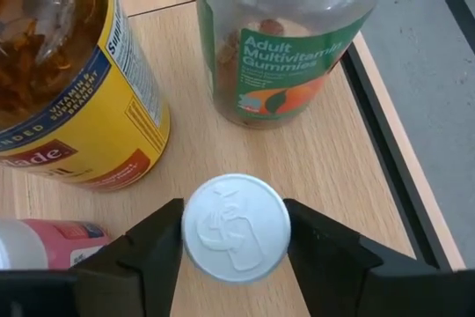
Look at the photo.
1. What's the actual width across the white-capped bottle at (236, 226) (inches)?
1.3 in.
2. Tell me the distance between the camera and the white-capped bottle at (236, 226). Use inches.
3.4 in.
3. Give me the range from the camera to the amber bottle at (36, 88). Use inches.
2.6 in.
